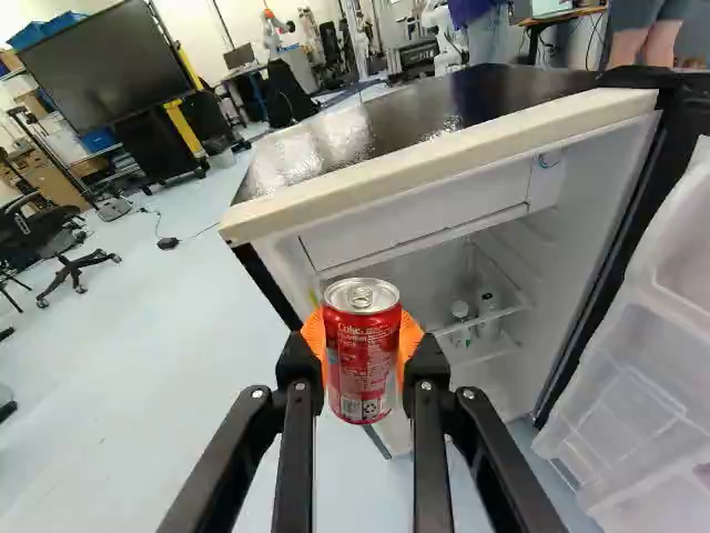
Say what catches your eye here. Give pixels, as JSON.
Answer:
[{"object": "gripped red can", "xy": [362, 360]}]

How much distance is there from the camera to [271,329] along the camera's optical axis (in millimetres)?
1252

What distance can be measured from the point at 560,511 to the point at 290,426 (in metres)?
0.867

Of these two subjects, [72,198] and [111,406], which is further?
[72,198]

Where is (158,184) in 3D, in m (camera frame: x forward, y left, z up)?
(4.155, 3.271, 1.489)

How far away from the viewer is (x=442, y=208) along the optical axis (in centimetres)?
35.4

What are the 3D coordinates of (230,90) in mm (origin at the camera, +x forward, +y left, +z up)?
(6109, 3141, 4395)

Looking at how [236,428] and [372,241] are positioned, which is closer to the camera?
[236,428]

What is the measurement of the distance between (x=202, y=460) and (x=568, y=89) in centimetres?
44.5

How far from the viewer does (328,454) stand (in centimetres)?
80.2

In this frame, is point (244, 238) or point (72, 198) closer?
point (244, 238)

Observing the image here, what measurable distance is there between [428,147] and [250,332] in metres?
1.243

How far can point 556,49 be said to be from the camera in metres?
2.230

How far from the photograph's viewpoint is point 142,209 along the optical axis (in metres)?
3.361

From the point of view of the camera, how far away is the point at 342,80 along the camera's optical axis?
6.888 metres

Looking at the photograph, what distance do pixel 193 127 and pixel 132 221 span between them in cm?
187.3

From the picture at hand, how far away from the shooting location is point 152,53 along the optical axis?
2.757 meters

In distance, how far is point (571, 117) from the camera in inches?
9.37
